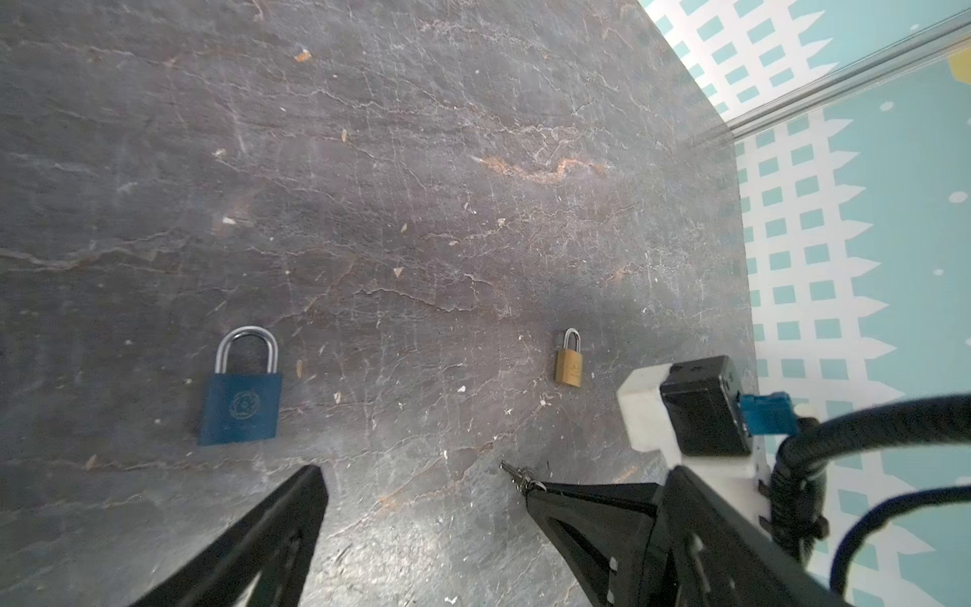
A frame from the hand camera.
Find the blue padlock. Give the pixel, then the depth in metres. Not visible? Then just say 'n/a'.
(241, 402), 0.132 m
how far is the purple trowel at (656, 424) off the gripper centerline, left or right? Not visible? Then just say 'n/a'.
n/a
